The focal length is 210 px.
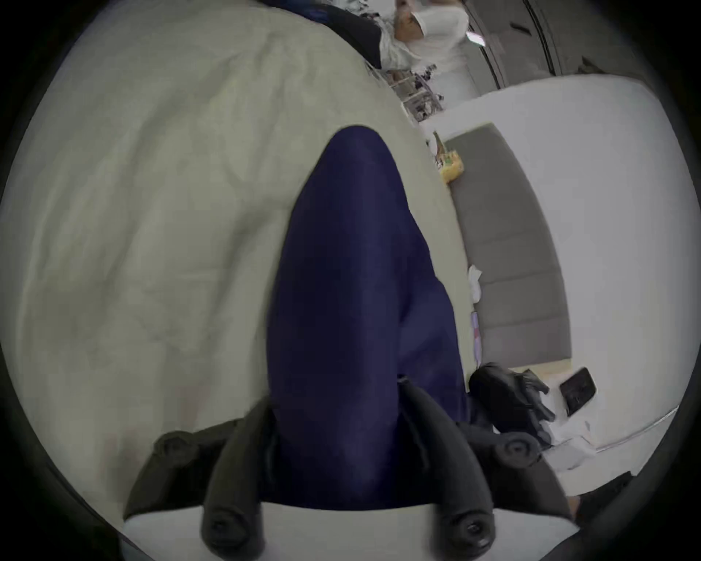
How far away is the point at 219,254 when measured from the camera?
0.263 ft

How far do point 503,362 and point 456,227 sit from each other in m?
0.526

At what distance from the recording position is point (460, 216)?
78.4 cm

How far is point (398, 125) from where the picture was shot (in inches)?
16.02

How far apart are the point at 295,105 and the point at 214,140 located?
0.100 metres

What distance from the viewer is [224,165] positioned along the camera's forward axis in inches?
3.32

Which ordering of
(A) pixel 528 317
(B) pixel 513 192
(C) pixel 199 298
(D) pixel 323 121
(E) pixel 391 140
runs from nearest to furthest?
(C) pixel 199 298 < (D) pixel 323 121 < (E) pixel 391 140 < (A) pixel 528 317 < (B) pixel 513 192

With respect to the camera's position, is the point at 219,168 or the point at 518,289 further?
the point at 518,289

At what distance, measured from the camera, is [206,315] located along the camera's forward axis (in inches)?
2.82

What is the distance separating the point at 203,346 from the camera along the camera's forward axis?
68 mm

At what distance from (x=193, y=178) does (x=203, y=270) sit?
0.148 feet

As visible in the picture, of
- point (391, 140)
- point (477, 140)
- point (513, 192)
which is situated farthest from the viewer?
point (477, 140)

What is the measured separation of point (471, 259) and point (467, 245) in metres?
0.061

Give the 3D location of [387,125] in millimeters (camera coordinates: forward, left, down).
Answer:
(334, -73, -310)

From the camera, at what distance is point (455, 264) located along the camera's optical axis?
506 millimetres

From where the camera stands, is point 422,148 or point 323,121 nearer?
point 323,121

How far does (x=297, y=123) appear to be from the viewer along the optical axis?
13.4 cm

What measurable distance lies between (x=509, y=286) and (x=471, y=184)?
47.1 centimetres

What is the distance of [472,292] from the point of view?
26.10 inches

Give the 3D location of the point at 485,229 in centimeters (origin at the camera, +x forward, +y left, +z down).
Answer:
(70.0, -53.6, -20.8)

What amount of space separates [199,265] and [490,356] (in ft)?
2.719

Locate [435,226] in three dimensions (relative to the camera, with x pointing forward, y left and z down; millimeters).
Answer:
(403, -178, -115)

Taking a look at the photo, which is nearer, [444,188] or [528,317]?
[528,317]
